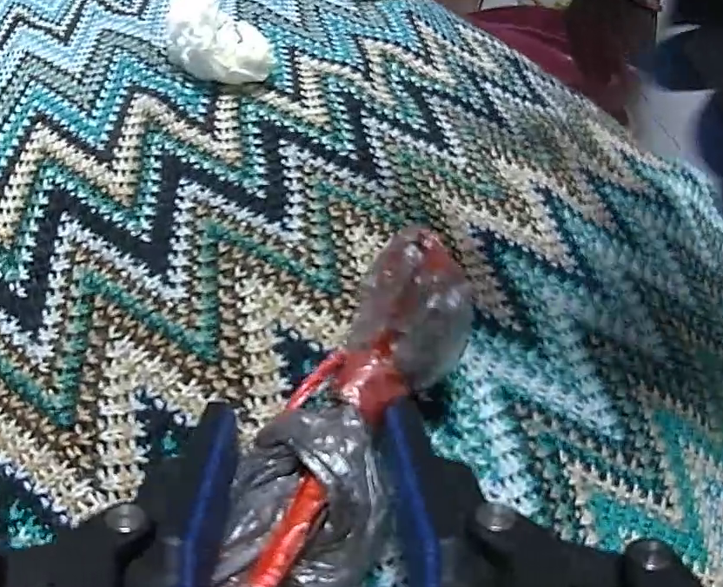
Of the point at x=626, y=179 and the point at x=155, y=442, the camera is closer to the point at x=155, y=442.
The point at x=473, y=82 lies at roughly 252 millimetres from the camera.
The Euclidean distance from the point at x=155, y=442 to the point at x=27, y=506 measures 35 millimetres.
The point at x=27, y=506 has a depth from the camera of 95 millimetres.
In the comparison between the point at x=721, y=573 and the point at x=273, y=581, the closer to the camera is the point at x=273, y=581.
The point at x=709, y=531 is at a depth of 128 millimetres.
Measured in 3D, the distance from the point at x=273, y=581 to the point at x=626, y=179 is 230 millimetres.
